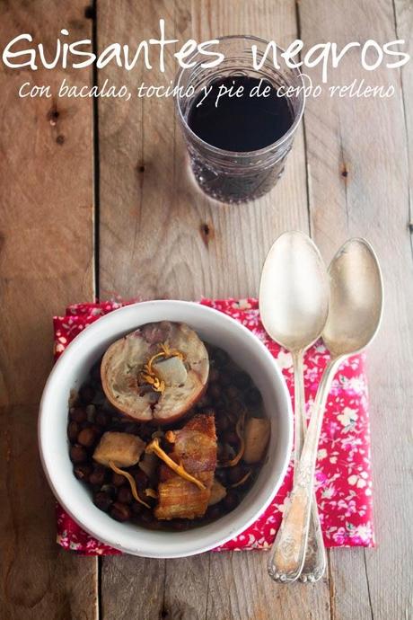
(1) Looking at this photo, what's the depth of the red patterned napkin at x=331, y=452?
Solution: 62.0 centimeters or so.
(2) From the camera, how far is the white ceramic bowl at x=76, y=376?
Solution: It's 59.6 centimeters away.
(3) Estimate how far from the lens point x=380, y=178 is.
Solution: That's 68.1 centimeters.
(4) how far away is the drinking glass at x=238, y=164 from the camera in this shot
Solution: 61.5 centimeters.
(5) Answer this for the image: the stuffed pig's foot slice at x=155, y=372 closer to the camera than point x=359, y=30? Answer yes or no.
Solution: yes
(6) Need depth of the pork belly slice at x=195, y=465 from the camera.
Solution: Maybe 58.3 centimeters.
